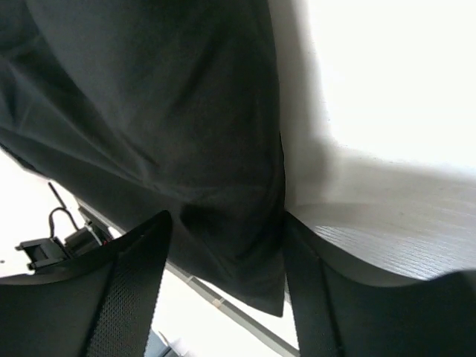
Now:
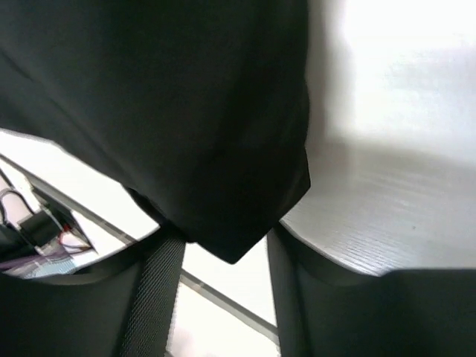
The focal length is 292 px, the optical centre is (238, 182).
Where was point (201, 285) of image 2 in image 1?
[222, 301]
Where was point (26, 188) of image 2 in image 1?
[74, 208]
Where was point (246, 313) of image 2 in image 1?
[262, 330]
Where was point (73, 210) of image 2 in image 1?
[110, 227]
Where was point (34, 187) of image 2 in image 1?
[80, 206]
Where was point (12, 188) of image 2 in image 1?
[63, 206]
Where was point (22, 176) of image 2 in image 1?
[72, 197]
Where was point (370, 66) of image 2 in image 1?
[321, 34]
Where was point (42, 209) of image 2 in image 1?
[85, 226]
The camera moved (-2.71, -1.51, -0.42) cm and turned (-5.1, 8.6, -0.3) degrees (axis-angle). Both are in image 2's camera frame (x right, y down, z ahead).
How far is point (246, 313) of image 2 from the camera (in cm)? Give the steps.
Same point in image 1: (262, 330)
Lens distortion: small
Corrected for the turn = (262, 330) rotated by (5.1, -8.6, 0.3) degrees = (217, 299)
Parallax in x = 217 - 246 = -29 px
Pixels from centre = 217 - 238 = -21 px
Depth = (focal length * move right - pixels from centre * move ahead) / parallax = (292 * (-2.71) - (-21) * (-0.42)) / (-29) = (-791.32 - 8.82) / (-29) = -800.14 / (-29) = 27.6 cm
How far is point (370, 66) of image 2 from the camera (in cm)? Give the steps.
Same point in image 1: (321, 34)
Lens distortion: small
Corrected for the turn = (321, 34) rotated by (5.1, -8.6, 0.3) degrees = (279, 5)
Parallax in x = 279 - 370 = -91 px
Pixels from centre = 279 - 238 = 41 px
Depth = (focal length * move right - pixels from centre * move ahead) / parallax = (292 * (-2.71) - 41 * (-0.42)) / (-91) = (-791.32 - (-17.22)) / (-91) = -774.1 / (-91) = 8.5 cm
